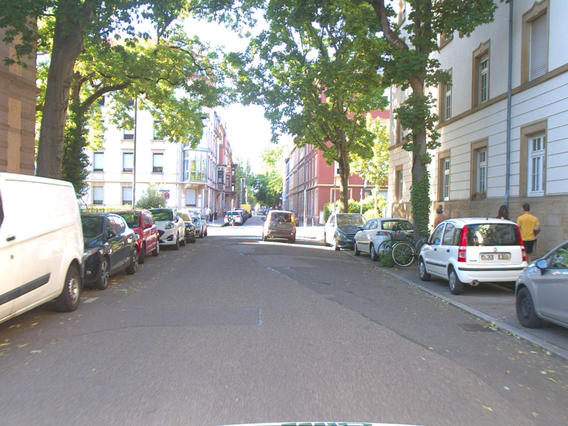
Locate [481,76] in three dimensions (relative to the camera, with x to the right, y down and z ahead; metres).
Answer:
(7.12, -4.68, 20.45)

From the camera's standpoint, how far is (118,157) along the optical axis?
60692 mm

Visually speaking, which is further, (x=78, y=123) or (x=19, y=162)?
(x=78, y=123)

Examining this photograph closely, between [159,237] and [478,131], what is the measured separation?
11.5 meters

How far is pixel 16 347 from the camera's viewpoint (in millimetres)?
6591

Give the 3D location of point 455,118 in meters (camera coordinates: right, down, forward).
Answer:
(6.73, -3.53, 22.36)

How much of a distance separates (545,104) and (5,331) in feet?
45.7

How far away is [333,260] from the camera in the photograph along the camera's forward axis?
18102 mm

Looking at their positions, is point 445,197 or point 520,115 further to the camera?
point 445,197

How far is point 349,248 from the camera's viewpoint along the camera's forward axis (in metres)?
25.7

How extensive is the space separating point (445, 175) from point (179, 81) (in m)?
14.1

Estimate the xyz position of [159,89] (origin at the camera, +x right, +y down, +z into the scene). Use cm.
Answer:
(-692, -656, 3200)

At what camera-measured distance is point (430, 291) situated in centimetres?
1208

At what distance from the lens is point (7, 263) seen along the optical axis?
6547 millimetres

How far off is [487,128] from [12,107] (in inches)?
799

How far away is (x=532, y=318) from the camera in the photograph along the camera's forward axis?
328 inches

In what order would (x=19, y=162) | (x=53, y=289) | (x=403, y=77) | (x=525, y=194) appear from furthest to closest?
(x=19, y=162) → (x=403, y=77) → (x=525, y=194) → (x=53, y=289)

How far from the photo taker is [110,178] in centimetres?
6087

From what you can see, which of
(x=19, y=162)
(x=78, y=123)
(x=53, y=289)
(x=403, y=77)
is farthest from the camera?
(x=78, y=123)

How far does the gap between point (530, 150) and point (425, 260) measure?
5360mm

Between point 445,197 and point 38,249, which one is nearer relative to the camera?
point 38,249

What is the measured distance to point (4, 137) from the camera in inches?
981

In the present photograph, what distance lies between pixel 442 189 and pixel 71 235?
1846cm
